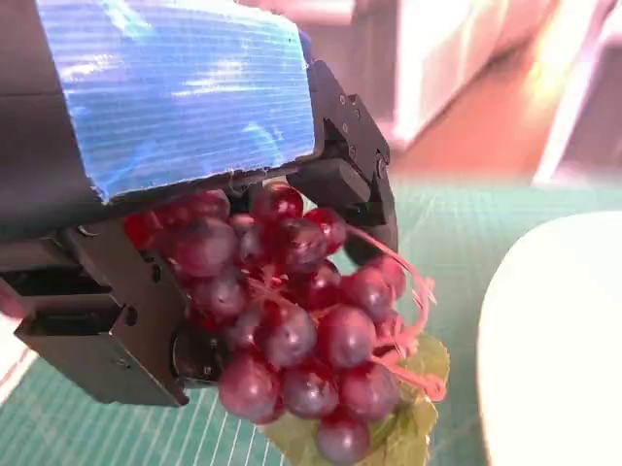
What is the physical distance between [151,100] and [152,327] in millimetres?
49

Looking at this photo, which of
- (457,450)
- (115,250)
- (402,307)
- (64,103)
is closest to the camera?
(64,103)

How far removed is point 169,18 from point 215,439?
8.53 inches

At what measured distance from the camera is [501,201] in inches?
13.33

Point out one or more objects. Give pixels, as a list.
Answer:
- grapes [293,320]

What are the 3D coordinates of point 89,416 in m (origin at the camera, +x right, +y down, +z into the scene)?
(-0.134, 0.111, 0.231)

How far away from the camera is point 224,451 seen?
206 mm

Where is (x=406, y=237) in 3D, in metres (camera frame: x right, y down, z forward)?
(0.081, 0.002, 0.317)

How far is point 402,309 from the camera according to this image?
0.865ft

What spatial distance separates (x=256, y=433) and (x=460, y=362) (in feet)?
0.41

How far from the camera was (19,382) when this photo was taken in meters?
0.26

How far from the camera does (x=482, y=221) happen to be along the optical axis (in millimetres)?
320

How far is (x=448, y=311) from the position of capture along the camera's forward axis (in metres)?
0.26

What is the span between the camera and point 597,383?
205mm

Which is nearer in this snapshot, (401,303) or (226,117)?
(226,117)

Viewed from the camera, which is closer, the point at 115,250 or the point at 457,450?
the point at 115,250

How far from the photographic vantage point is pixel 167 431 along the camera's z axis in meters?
0.22

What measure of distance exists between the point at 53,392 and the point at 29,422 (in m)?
0.02
